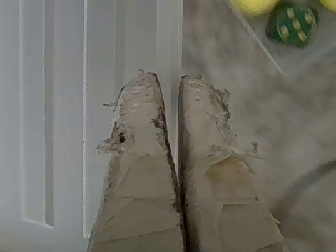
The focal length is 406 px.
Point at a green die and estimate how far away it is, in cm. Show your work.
Pixel: (291, 24)
Edge pixels: (268, 17), (313, 30)
Apparent size = √((313 − 268)² + (30 − 17)²) = 47 px
Actual size ≈ 5.6 cm
Depth = focal length × actual size ÷ apparent size = 406 × 5.6 ÷ 47 = 48.4 cm
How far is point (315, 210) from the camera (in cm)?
59.0
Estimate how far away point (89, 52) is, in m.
0.178
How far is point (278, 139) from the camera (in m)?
0.577
